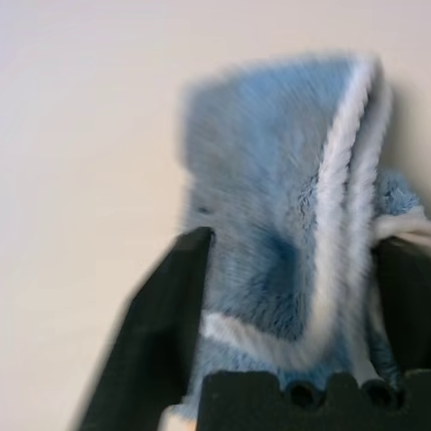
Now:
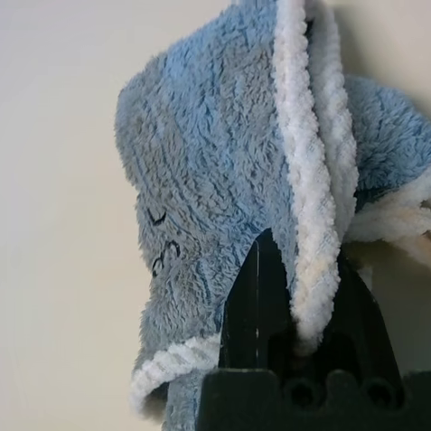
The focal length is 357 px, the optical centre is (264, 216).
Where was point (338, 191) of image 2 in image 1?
moved
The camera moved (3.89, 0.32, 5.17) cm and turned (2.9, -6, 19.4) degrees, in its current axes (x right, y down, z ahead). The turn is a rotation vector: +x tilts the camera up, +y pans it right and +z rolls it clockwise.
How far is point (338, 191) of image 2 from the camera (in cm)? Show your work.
Match in image 1: it moved, so can't triangulate
Depth ≈ 9.4 cm
